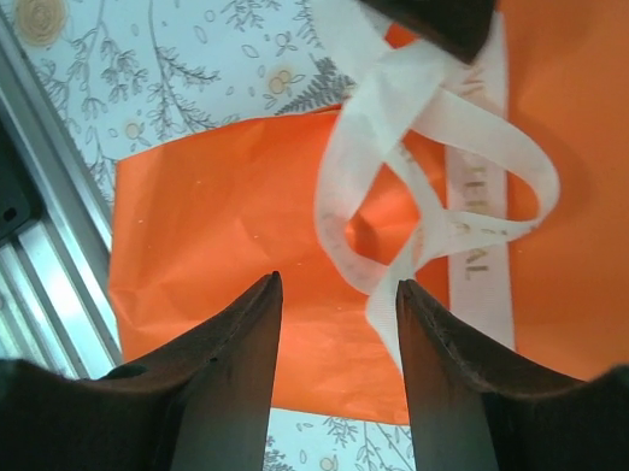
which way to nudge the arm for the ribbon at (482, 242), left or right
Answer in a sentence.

That's right.

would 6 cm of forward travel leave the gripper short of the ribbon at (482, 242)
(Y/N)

N

